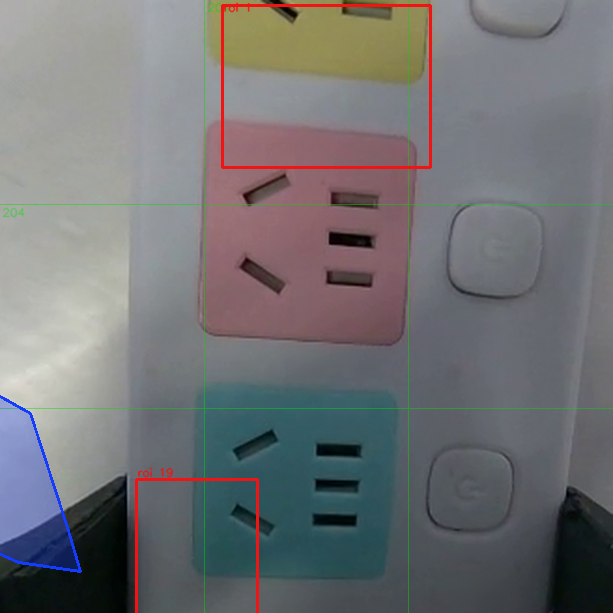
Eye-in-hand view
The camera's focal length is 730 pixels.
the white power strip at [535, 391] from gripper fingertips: 1.9 inches.
